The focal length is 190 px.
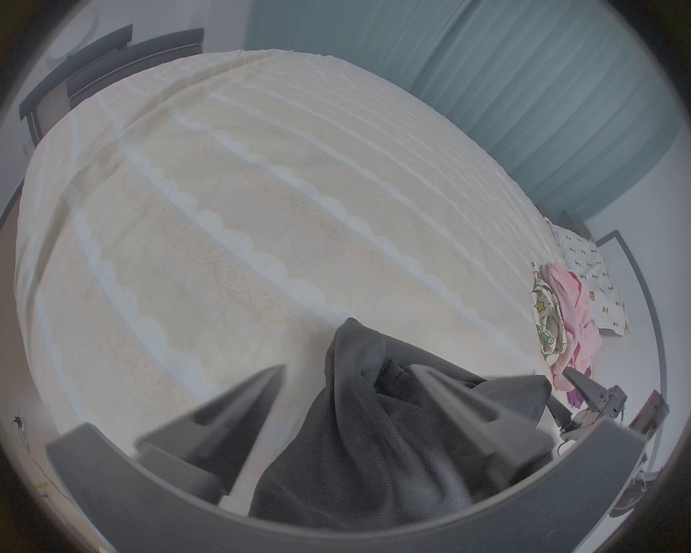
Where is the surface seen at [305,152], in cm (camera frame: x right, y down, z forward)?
(-4.1, -13.1, 17.3)

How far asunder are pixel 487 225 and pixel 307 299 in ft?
1.07

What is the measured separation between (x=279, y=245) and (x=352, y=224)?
6.4 cm

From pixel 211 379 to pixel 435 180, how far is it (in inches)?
13.57

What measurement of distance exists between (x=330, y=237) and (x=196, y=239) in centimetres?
9.5

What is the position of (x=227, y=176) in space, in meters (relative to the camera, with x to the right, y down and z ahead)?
(-0.098, -0.084, 0.129)

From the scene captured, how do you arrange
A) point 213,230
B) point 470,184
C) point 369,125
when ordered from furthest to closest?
point 470,184
point 369,125
point 213,230

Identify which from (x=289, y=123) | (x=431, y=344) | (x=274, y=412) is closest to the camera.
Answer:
(x=274, y=412)

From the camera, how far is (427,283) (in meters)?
0.16

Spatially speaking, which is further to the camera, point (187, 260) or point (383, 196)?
point (383, 196)

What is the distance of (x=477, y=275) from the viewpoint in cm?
19.5

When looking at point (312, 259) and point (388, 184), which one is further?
point (388, 184)

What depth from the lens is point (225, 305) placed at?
0.10 metres

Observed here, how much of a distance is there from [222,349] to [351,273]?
0.10 metres

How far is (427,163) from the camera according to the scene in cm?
27.2

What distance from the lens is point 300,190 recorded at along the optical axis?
0.15 metres

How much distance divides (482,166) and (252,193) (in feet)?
2.35

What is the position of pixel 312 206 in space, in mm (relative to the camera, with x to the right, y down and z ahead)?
(-26, -58, 146)

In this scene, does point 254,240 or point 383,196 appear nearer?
point 254,240

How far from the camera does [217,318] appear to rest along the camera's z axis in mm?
92

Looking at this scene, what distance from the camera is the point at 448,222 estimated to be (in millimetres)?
214

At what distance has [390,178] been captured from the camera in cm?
20.7

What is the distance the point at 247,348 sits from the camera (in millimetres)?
92
